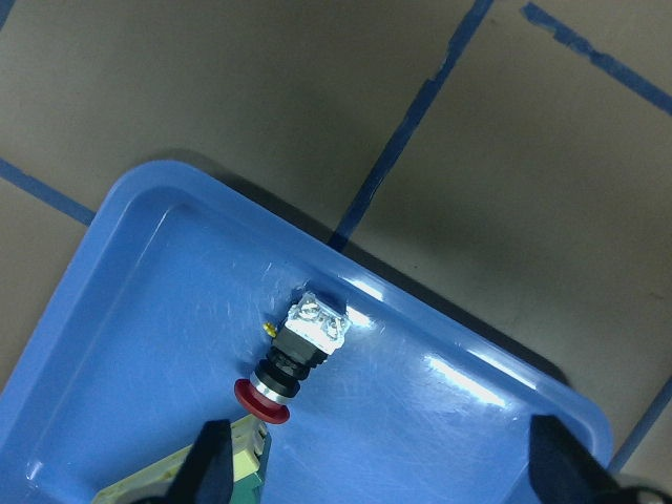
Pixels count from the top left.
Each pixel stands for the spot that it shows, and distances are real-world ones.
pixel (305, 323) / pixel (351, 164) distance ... 99 millimeters
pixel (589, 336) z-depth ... 313 millimeters
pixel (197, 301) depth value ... 303 millimeters
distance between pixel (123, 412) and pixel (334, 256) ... 172 millimeters
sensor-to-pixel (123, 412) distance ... 310 millimeters
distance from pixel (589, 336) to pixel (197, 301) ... 250 millimeters
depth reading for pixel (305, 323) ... 275 millimeters
